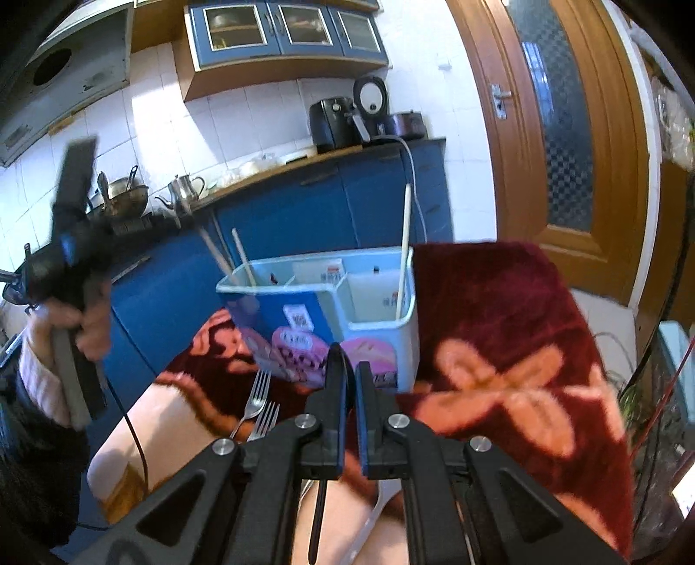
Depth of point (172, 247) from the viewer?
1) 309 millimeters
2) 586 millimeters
2
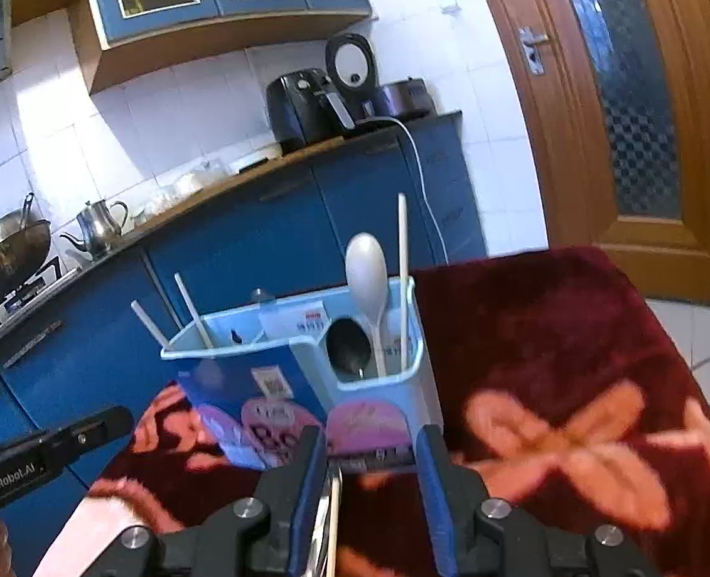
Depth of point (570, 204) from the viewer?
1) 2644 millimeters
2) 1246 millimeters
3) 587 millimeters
2
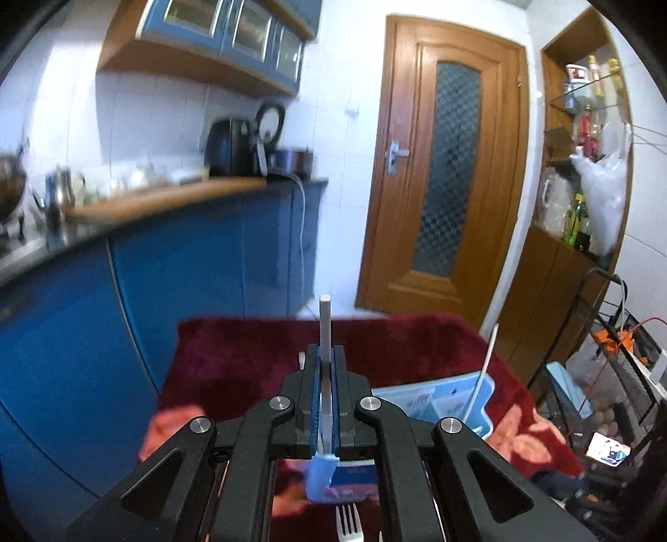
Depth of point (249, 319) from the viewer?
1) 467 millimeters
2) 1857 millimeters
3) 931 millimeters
1
